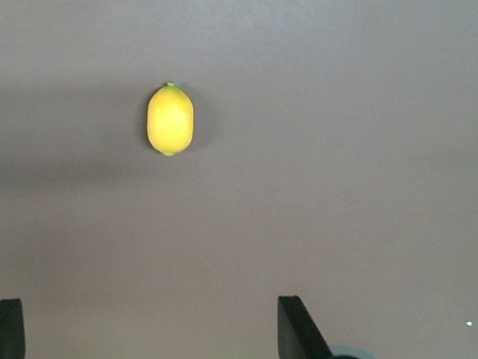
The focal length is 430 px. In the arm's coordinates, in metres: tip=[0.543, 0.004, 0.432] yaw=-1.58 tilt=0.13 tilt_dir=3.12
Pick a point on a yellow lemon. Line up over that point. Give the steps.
Yellow lemon: at (171, 105)
Where the gripper would land: (168, 121)
Offset right in the image ≈ 0.004 m
Offset up in the image ≈ 0.018 m
Image right, in the arm's axes = (cos(yaw), sin(yaw)) = (cos(-1.58), sin(-1.58)) = (-0.009, -1.000)
Image up, in the arm's axes = (-sin(yaw), cos(yaw)) = (1.000, -0.009)
Move = offset right * image right + offset up * image up = 0.004 * (-0.009, -1.000) + 0.018 * (1.000, -0.009) = (0.018, -0.004) m
New position = tip + move = (0.543, 0.004) + (0.018, -0.004) = (0.561, 0.000) m
Length of the move = sqrt(0.018^2 + (-0.004)^2) = 0.018 m
Lined up before moving (within 0.02 m)? 0.018 < 0.02, so yes
